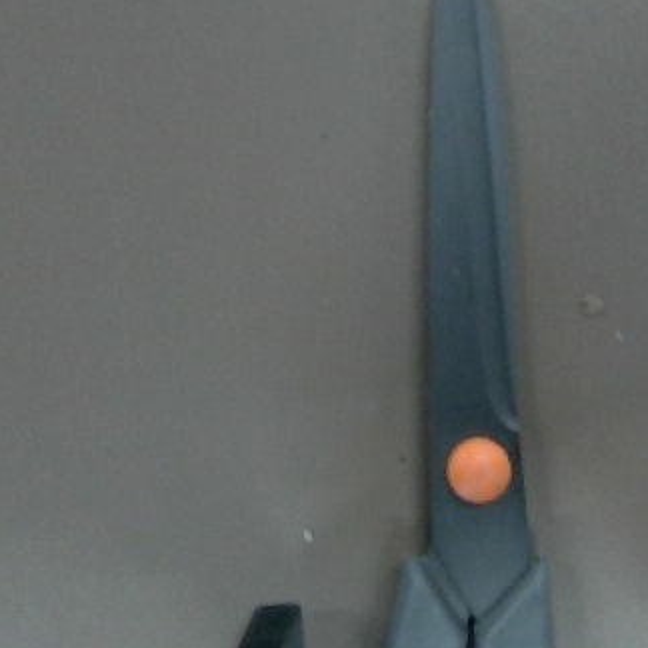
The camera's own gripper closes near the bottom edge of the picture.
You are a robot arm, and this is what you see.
Aligning with the blade @ [481, 543]. Lateral correction? Vertical correction? [mm] Reply in plain English.
Needs 7 millimeters left and 20 millimeters up to point at the blade @ [481, 543].
